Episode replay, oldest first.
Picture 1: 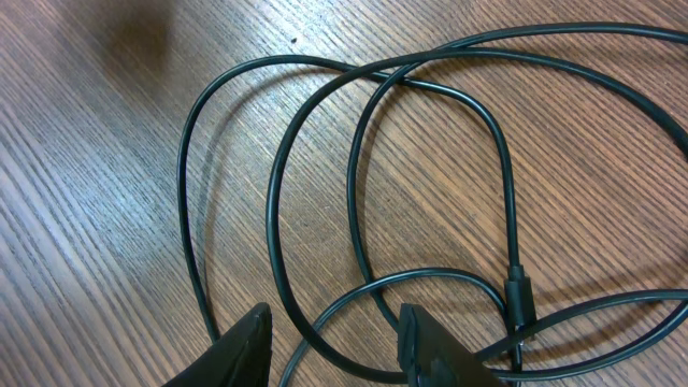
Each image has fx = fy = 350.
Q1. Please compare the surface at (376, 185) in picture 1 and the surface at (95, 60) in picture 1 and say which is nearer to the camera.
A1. the surface at (376, 185) in picture 1

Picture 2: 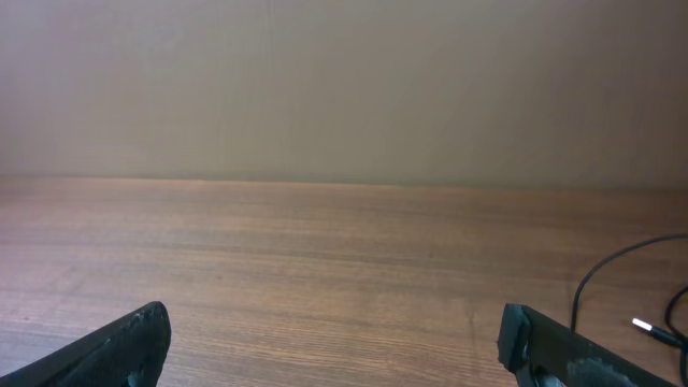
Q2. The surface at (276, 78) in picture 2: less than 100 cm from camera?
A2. yes

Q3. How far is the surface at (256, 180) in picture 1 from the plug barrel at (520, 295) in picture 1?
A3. roughly 11.3 cm

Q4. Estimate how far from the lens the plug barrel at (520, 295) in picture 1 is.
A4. roughly 12.4 cm

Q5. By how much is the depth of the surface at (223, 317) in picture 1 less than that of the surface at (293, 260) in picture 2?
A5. 28.6 cm

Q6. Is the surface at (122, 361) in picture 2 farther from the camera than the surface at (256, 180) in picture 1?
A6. no

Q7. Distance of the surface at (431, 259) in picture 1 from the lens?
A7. roughly 13.7 cm

